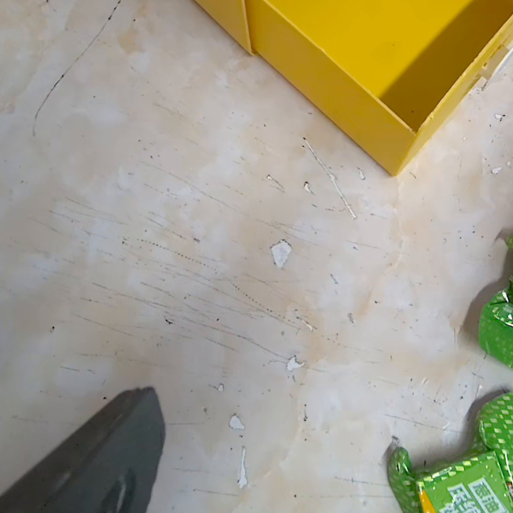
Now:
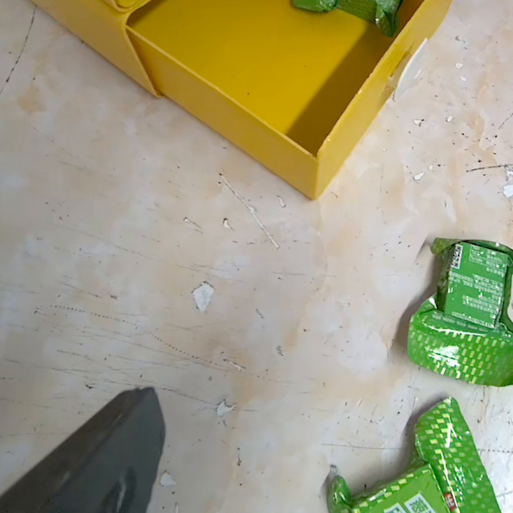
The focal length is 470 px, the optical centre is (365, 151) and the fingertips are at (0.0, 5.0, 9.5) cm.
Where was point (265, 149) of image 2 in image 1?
[357, 118]
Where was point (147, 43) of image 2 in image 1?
out of view
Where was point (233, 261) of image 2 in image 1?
[311, 223]
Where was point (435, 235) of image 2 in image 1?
[509, 230]
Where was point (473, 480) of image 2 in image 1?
out of view
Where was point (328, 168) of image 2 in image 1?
[416, 146]
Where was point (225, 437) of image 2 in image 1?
[293, 391]
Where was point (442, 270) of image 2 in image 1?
out of view
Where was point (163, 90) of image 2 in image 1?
[257, 48]
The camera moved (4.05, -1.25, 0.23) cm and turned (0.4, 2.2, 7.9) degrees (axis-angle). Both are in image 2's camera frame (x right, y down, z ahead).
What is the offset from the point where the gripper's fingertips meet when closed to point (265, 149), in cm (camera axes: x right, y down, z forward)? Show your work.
In image 1: (357, 118)
Lens distortion: small
Corrected for the turn = (357, 118) rotated by (-0.4, -2.2, -7.9) degrees = (335, 124)
Disparity in x = 335 - 265 = 70 px
Pixels from centre = 335 - 365 = -30 px
Depth = (focal length × move right - pixels from centre × move ahead) / disparity = (470 × 4.05 - (-30) × 0.23) / 70 = (1903.5 - (-6.9)) / 70 = 1910.4 / 70 = 27.3 cm
Right of the camera = (x - centre x) × depth / focal length = (265 - 365) × 27.3 / 470 = -5.8 cm
Down from the camera = (y - centre y) × depth / focal length = (149 - 151) × 27.3 / 470 = -0.1 cm
Offset = (right, down, depth) - fingertips = (-5.8, -0.1, 27.3) - (0.0, 5.0, 9.5) = (-5.8, -5.1, 17.8) cm
Between the fingers? no
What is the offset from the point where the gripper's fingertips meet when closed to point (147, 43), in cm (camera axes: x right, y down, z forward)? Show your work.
In image 1: out of view, so can't triangulate
Depth by eye ≈ 25.6 cm
Right of the camera ≈ -11.9 cm
Down from the camera ≈ -5.5 cm
Offset = (right, down, depth) - fingertips = (-11.9, -5.5, 25.6) - (0.0, 5.0, 9.5) = (-11.9, -10.5, 16.1) cm
Between the fingers? no
